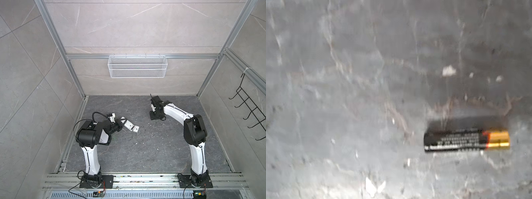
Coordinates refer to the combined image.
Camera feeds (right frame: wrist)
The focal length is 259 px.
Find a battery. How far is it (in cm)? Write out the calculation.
Location: (466, 141)
Edges: (423, 142), (509, 138)
Size in pixels = sqrt((509 - 423)**2 + (142 - 138)**2) = 86 px
Physical size ~ 4.6 cm
Depth = focal length * physical size / size in pixels = 259 * 4.6 / 86 = 13.9 cm
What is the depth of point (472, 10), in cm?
13.1
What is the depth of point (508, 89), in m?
0.135
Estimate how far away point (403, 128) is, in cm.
14.1
